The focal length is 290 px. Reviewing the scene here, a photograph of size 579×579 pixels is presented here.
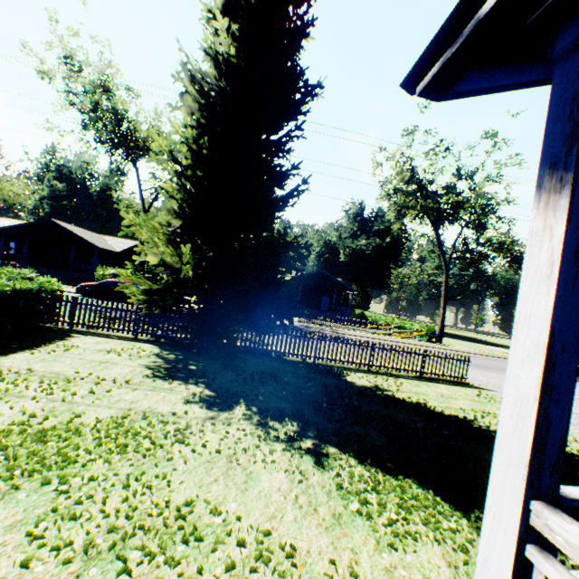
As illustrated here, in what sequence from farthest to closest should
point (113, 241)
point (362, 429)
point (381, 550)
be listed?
point (113, 241) > point (362, 429) > point (381, 550)

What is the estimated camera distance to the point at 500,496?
147 centimetres

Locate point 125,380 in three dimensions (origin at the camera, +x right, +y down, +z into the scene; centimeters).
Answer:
(-405, 224, 713)

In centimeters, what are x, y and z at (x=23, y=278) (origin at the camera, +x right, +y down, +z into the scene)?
(-968, -41, 1052)

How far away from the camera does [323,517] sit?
12.6 feet

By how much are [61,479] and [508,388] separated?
502 cm

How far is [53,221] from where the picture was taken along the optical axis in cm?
3278

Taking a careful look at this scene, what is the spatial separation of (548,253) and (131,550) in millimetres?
4322

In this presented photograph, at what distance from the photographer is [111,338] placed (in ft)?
36.4

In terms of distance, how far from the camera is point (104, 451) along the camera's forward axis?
4.39 metres

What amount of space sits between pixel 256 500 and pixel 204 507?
0.68 meters

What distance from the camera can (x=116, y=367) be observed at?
8.07 metres

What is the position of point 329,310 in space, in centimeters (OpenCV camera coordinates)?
(636, 336, 4575)

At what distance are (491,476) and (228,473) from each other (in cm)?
391

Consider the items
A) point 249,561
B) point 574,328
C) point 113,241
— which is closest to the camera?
point 574,328

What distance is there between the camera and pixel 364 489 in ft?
14.5

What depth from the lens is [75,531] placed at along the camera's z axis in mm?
3051

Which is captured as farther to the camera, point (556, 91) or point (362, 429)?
point (362, 429)

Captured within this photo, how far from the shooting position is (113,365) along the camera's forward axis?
26.8 feet

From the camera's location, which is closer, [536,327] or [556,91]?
[536,327]

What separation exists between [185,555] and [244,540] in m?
0.61

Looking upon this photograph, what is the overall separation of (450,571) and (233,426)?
3.93 metres

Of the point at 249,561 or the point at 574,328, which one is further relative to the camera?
the point at 249,561
